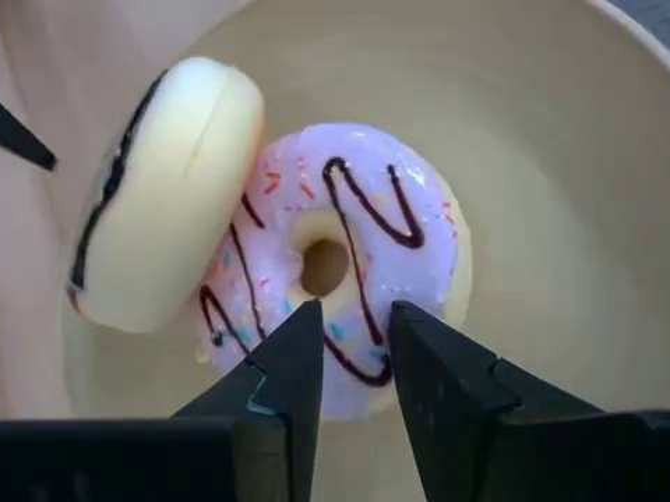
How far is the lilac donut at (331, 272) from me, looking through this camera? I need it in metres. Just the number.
0.128
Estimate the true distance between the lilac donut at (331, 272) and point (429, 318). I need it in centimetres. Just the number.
3.8
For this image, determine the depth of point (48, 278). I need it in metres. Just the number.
0.202
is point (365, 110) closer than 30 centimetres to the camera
Yes.
